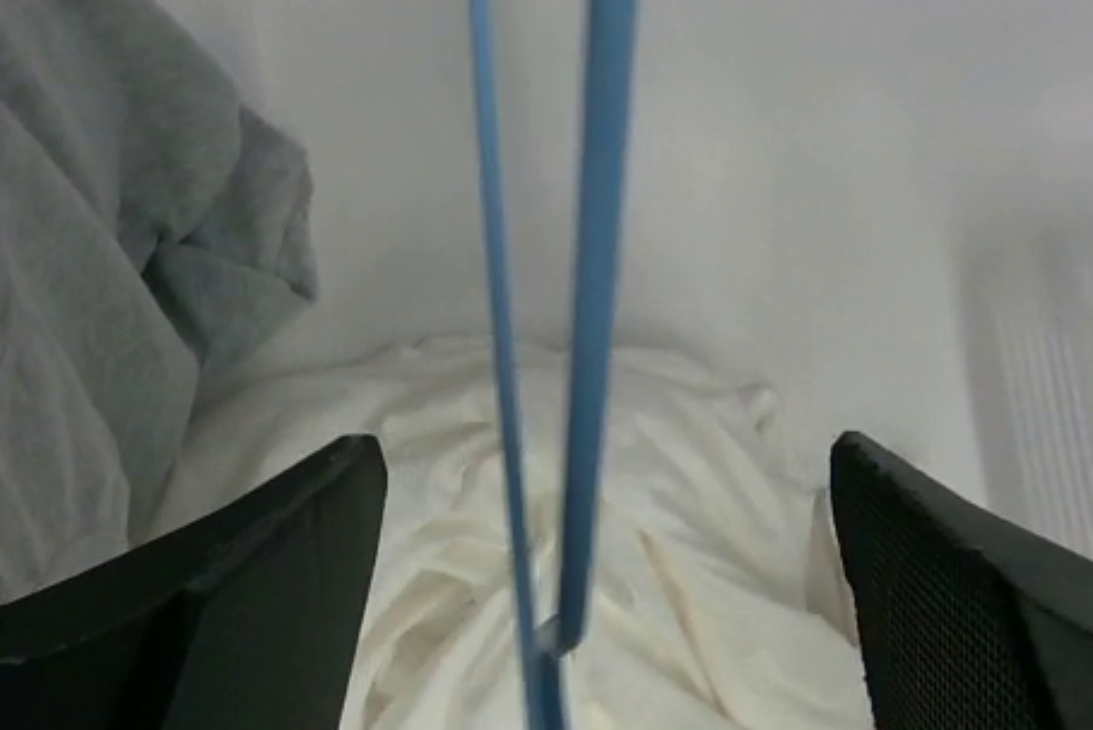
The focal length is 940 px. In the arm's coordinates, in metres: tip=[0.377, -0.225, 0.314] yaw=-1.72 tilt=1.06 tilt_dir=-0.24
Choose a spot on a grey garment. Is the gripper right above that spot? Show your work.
Grey garment: pixel (58, 220)
Going straight down, the gripper lands at: (511, 490)
Gap right in the image ≈ -0.131 m
Gap up in the image ≈ 0.068 m
Image right, in the arm's axes = (cos(yaw), sin(yaw)) = (cos(-1.72), sin(-1.72)) = (-0.149, -0.989)
Image up, in the arm's axes = (-sin(yaw), cos(yaw)) = (0.989, -0.149)
Move = gap right · image right + gap up · image up = -0.131 · (-0.149, -0.989) + 0.068 · (0.989, -0.149) = (0.087, 0.119) m
New position = tip + move = (0.377, -0.225) + (0.087, 0.119) = (0.464, -0.106) m
Distance to move = √(0.087² + 0.119²) = 0.147 m
Lined up (within 0.02 m)? 0.147 ≥ 0.02, so no
